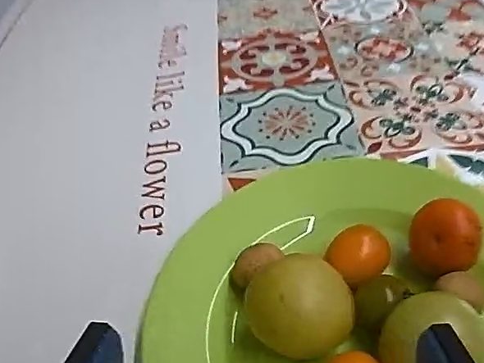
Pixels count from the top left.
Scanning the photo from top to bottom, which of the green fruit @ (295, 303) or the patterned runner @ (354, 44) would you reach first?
the patterned runner
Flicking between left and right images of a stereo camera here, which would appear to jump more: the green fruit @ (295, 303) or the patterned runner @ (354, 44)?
the green fruit
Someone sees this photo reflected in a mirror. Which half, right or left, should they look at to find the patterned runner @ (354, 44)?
left
